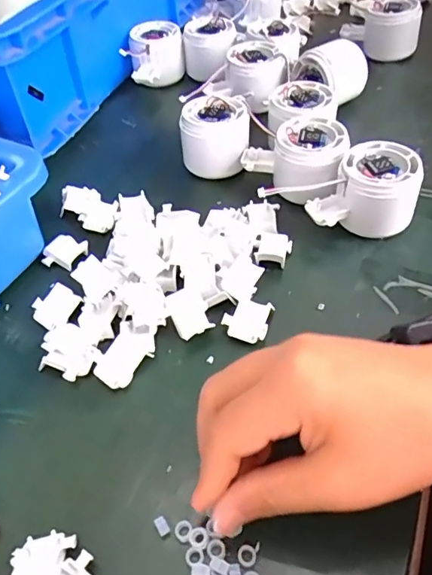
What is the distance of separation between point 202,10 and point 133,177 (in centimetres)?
35.7

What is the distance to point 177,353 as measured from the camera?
1.065 ft

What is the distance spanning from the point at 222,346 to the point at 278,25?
380mm

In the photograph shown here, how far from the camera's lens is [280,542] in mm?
247

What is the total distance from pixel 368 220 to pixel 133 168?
21.5cm

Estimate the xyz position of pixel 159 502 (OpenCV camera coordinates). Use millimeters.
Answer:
(-29, 111, 262)

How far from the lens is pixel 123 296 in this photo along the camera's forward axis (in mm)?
343

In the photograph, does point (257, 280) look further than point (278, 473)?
Yes

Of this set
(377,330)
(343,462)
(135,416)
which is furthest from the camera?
(377,330)

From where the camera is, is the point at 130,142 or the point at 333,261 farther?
the point at 130,142

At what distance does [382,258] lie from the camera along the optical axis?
0.37 meters

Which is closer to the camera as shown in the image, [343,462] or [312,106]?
[343,462]

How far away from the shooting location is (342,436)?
20.3 centimetres

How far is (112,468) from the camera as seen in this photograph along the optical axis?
0.27m

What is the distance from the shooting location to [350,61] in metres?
0.47

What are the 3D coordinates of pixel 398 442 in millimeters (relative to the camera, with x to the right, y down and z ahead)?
(73, 62, 202)

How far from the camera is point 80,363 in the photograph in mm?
317

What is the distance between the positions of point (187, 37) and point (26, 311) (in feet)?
1.15

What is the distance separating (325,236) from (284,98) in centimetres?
13.1

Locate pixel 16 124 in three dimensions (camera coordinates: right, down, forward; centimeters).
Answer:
(-17.5, -14.3, 43.7)

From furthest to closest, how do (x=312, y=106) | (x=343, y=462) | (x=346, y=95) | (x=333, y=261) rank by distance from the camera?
1. (x=346, y=95)
2. (x=312, y=106)
3. (x=333, y=261)
4. (x=343, y=462)

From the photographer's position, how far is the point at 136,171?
45.3 cm

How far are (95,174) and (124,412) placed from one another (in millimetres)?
239
